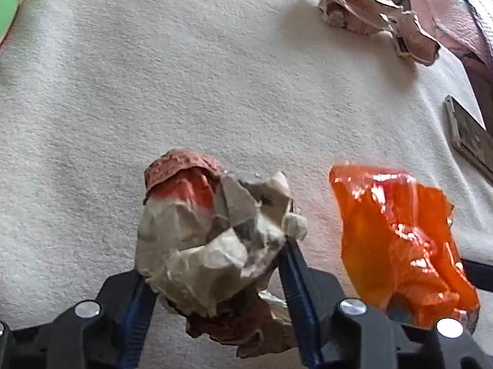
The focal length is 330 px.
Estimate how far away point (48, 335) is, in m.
0.070
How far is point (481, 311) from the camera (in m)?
0.226
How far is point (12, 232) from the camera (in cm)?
11.9
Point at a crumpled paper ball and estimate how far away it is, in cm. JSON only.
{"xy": [214, 239], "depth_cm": 9.2}
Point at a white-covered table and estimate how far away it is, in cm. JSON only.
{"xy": [144, 49], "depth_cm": 18.7}
